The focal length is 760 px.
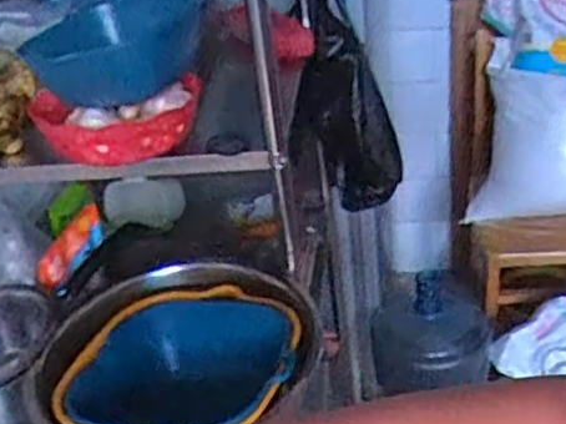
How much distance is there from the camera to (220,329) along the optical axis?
2.825ft

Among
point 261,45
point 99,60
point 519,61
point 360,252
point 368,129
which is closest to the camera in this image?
point 261,45

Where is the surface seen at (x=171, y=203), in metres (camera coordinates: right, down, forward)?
(-0.186, -0.014, 1.281)

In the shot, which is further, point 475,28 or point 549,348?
point 475,28

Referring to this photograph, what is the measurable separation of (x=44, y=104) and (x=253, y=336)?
358 millimetres

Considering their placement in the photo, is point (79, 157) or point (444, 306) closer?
point (79, 157)

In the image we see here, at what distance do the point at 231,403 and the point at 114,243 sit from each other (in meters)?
0.340

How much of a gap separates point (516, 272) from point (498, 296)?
0.075 metres

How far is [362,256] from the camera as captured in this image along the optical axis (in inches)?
57.73

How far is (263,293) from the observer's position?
884mm

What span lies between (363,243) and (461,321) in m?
0.306

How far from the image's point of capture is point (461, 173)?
1692 mm

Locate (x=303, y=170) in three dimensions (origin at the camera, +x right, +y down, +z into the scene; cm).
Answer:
(3.4, -6.8, 124.5)

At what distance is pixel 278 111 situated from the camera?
774 millimetres

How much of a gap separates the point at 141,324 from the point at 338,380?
0.804 metres

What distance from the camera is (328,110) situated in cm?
116.3

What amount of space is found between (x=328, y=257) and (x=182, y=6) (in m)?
0.683

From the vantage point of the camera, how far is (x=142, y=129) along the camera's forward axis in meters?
0.778

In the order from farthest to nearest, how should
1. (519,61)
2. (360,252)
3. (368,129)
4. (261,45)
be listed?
(519,61) > (360,252) > (368,129) > (261,45)

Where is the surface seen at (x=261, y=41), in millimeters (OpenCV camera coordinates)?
(-21, -167, 746)

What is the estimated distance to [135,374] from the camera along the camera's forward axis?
2.782 feet

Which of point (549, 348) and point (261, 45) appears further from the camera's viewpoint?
point (549, 348)

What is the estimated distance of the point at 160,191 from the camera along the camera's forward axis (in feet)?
4.130
